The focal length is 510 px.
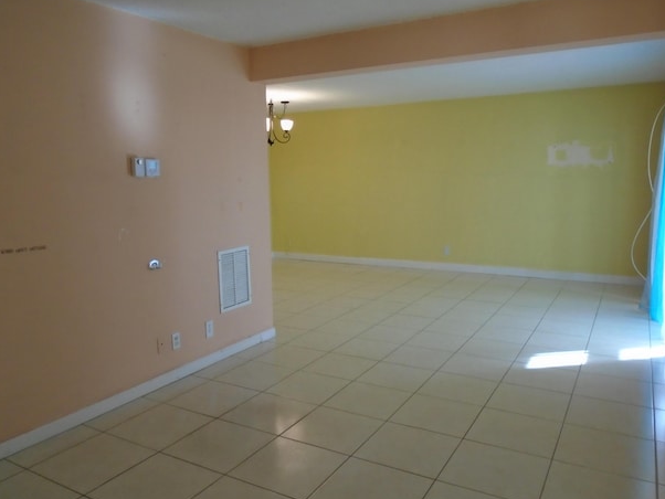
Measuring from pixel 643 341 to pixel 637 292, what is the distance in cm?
199

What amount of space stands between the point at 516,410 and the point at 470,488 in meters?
0.90

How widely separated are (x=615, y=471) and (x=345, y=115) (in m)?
6.29

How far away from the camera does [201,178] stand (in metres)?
3.59

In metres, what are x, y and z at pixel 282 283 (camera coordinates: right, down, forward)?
(-0.66, 0.44, 6.66)

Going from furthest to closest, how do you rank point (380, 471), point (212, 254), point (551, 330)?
1. point (551, 330)
2. point (212, 254)
3. point (380, 471)

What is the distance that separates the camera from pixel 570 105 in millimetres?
6311

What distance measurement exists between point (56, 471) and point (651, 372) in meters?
3.71

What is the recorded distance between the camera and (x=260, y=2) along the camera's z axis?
9.37 ft

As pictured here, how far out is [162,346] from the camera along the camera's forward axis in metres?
3.37

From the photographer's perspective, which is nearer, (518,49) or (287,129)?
(518,49)

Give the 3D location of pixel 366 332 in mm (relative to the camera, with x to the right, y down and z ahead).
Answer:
(297, 739, 4532)

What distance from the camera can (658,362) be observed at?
375cm

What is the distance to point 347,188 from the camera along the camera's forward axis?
7906mm

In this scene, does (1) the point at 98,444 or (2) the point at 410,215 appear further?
(2) the point at 410,215

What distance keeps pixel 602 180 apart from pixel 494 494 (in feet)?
16.9

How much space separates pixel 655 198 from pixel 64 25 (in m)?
5.28

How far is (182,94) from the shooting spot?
340cm

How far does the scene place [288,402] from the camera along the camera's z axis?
3.14m

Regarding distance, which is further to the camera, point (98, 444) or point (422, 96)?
point (422, 96)

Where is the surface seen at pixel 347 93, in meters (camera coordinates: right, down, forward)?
(0.18, -1.88, 6.18)

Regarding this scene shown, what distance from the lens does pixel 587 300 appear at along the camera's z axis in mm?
5545

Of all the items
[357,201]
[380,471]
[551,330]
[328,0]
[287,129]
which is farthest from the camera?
[357,201]
